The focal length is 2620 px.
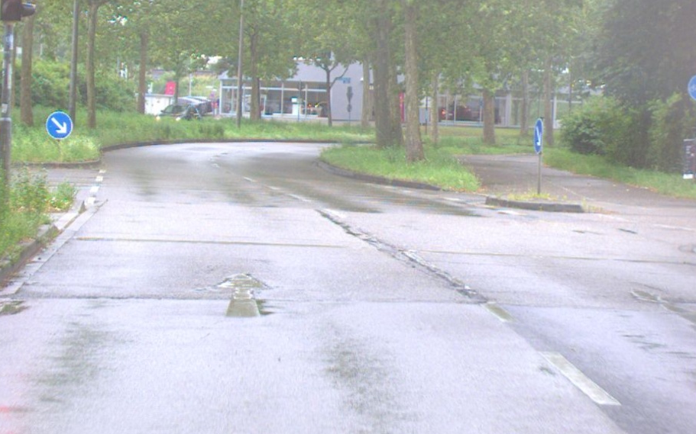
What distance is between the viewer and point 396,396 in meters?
13.7

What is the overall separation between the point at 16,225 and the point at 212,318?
6600mm

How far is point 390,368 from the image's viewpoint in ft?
50.3

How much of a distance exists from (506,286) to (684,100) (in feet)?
187

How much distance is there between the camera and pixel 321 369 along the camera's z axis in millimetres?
14989

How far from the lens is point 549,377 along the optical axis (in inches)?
591

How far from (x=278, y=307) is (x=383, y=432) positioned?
23.1ft

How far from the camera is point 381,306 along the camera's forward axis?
1962cm

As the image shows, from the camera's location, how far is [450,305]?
1969 cm

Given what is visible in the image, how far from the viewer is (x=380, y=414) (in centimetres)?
1305

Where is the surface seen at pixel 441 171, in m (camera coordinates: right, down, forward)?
(2.14, -1.03, 59.25)

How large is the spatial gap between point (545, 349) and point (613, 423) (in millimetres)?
3702

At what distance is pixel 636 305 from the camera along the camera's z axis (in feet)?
68.1

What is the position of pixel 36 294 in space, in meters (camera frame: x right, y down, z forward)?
(-2.40, 0.59, 20.23)

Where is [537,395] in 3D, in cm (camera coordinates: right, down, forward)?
(101, 94, 1396)

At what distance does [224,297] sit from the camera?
20093 millimetres
